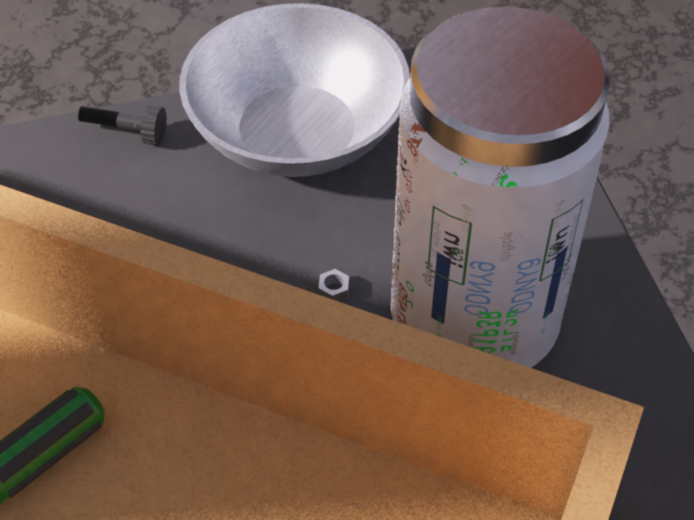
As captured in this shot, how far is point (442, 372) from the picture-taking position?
420mm

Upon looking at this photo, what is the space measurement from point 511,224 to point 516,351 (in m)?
0.08

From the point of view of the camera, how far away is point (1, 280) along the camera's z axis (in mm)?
505

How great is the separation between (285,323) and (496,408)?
0.269 ft

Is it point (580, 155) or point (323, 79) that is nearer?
point (580, 155)

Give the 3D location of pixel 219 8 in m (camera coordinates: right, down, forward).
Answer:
(-0.189, -0.374, 1.782)

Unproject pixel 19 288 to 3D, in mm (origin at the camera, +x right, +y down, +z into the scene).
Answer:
(-137, 12, 503)

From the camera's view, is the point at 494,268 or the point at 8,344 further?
the point at 8,344

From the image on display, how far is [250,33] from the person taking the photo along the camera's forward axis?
602 millimetres

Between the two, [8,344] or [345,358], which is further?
[8,344]

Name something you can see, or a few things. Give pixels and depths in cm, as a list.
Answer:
- nut (332, 279): 53.6 cm
- bolt (143, 123): 57.8 cm

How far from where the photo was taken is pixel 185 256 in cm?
45.2

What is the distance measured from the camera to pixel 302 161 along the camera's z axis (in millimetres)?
536

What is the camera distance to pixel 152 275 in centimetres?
45.2

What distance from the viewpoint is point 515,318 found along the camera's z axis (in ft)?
1.53

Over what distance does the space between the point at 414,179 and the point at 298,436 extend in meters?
0.12

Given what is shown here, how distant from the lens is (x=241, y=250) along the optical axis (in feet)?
1.80

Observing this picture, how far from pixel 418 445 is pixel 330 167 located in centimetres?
14.6
